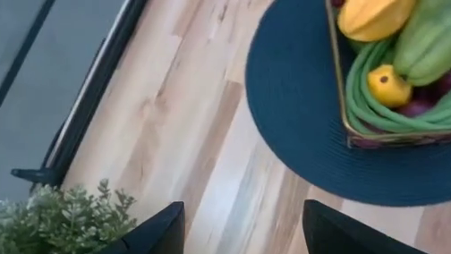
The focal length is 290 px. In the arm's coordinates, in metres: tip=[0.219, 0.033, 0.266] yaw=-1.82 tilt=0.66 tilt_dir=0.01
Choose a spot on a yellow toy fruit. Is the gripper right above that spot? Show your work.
Yellow toy fruit: pixel (371, 19)
Spot straight below the gripper: (267, 238)
Gap right in the picture ~ 0.126 m
Gap up in the picture ~ 0.224 m
Picture right, in the arm's axes = (cos(yaw), sin(yaw)) = (cos(-1.82), sin(-1.82)) = (-0.247, -0.969)
Picture up, in the arm's axes = (-sin(yaw), cos(yaw)) = (0.969, -0.247)
Move = gap right * picture right + gap up * picture up = 0.126 * (-0.247, -0.969) + 0.224 * (0.969, -0.247) = (0.186, -0.177) m
Target = tip + move = (0.219, 0.033) + (0.186, -0.177) = (0.405, -0.144) m
Distance to move = sqrt(0.186**2 + (-0.177)**2) = 0.257 m
Lined up (within 0.02 m)? 0.257 >= 0.02, so no
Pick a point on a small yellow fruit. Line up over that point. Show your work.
Small yellow fruit: pixel (391, 89)
Spot straight below the gripper: (267, 238)
Gap right in the picture ~ 0.140 m
Gap up in the picture ~ 0.148 m
Picture right, in the arm's axes = (cos(yaw), sin(yaw)) = (cos(-1.82), sin(-1.82)) = (-0.247, -0.969)
Picture up, in the arm's axes = (-sin(yaw), cos(yaw)) = (0.969, -0.247)
Move = gap right * picture right + gap up * picture up = 0.140 * (-0.247, -0.969) + 0.148 * (0.969, -0.247) = (0.109, -0.172) m
Target = tip + move = (0.219, 0.033) + (0.109, -0.172) = (0.328, -0.139) m
Distance to move = sqrt(0.109**2 + (-0.172)**2) = 0.204 m
Lined up before moving (within 0.02 m)? 0.204 >= 0.02, so no
